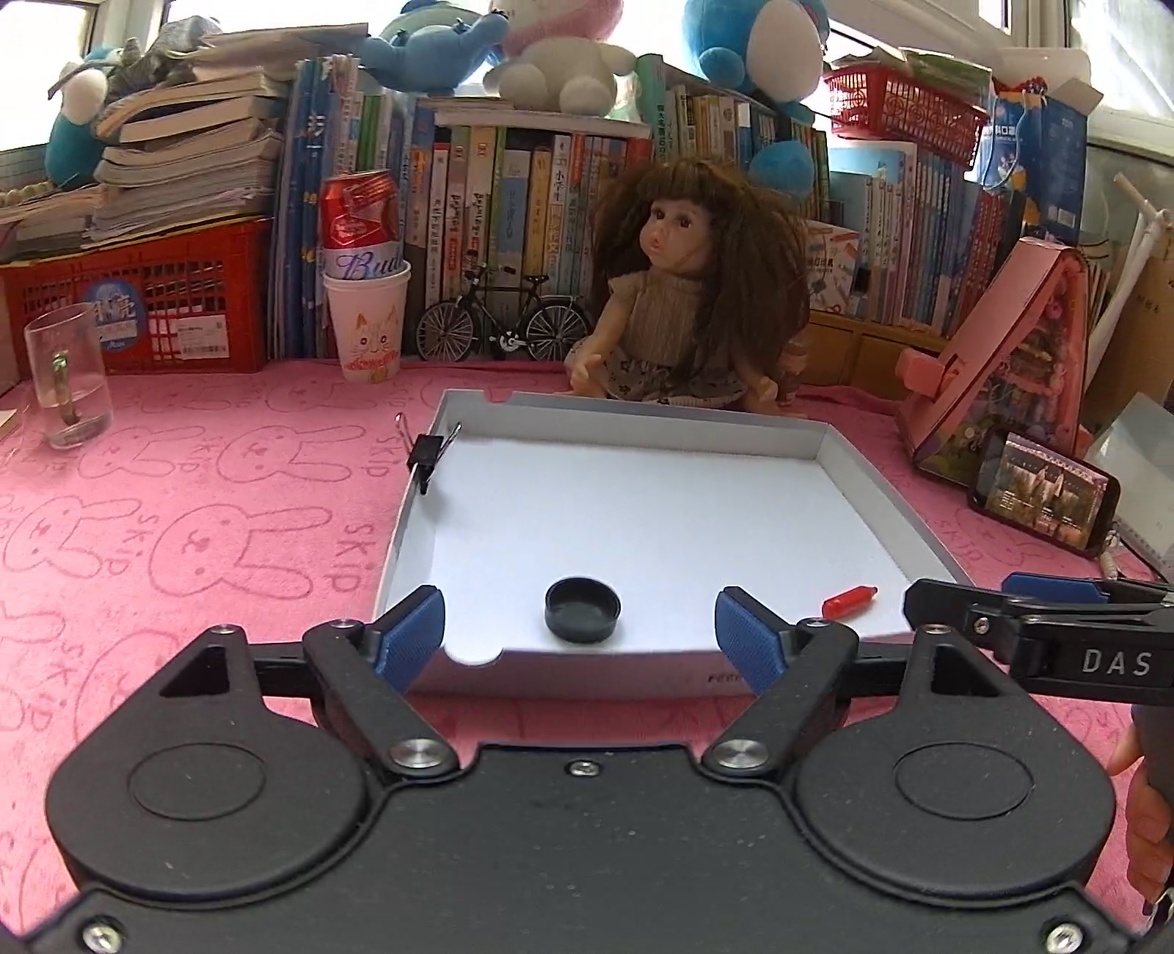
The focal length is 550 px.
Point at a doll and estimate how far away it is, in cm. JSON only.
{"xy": [682, 293], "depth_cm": 43.8}
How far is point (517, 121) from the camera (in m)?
0.436
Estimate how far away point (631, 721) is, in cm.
19.8
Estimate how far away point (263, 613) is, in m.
0.215
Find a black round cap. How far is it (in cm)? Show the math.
Position in the image: (582, 609)
Edge pixels: (544, 610), (620, 610)
Apparent span = 620 - 544 = 76 px
Actual span ≈ 3.4 cm
Depth = focal length × actual span / apparent span = 550 × 3.4 / 76 = 24.6 cm
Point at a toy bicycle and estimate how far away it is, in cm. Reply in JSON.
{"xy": [507, 323], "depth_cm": 52.2}
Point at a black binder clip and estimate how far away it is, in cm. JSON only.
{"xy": [428, 453], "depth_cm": 28.8}
